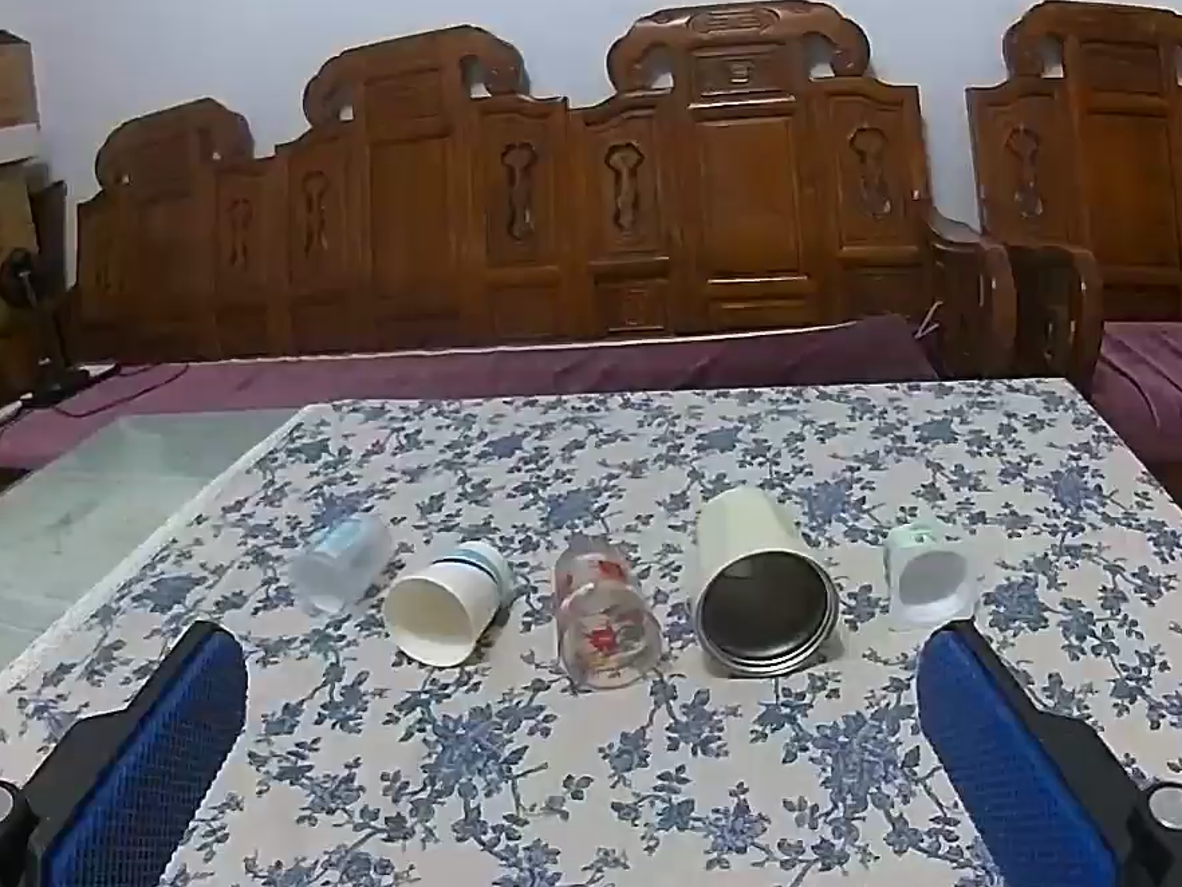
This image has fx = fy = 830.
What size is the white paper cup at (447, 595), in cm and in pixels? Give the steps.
Actual span ≈ 9.8 cm
Endpoints: (405, 655), (484, 545)
Span in the image = √((484 − 405)² + (655 − 545)²) = 135 px
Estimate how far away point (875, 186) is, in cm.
149.4
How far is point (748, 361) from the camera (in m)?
1.40
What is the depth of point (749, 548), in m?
0.49
